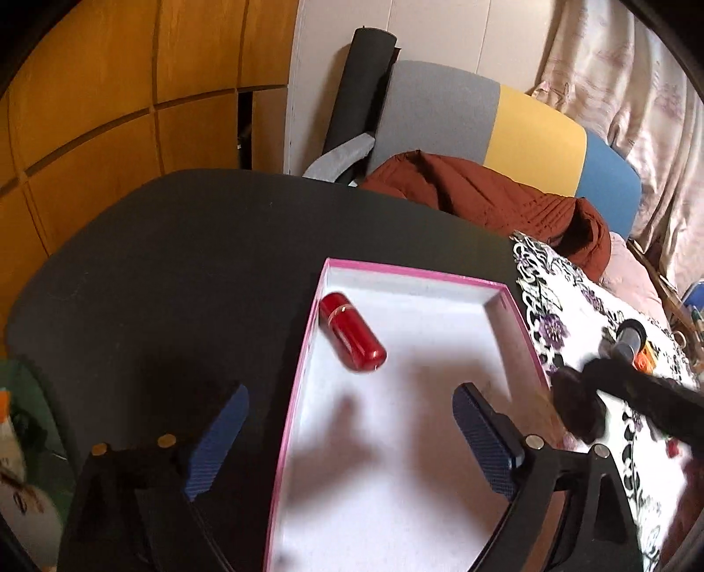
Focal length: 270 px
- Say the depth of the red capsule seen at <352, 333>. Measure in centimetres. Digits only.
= 20.1
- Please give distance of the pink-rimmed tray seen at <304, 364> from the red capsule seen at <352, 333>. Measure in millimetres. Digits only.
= 45
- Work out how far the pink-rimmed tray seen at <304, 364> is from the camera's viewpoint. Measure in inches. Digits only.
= 6.9
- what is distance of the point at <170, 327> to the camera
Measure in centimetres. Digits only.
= 20.6
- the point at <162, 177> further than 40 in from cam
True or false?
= false
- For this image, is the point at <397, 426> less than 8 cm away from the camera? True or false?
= false
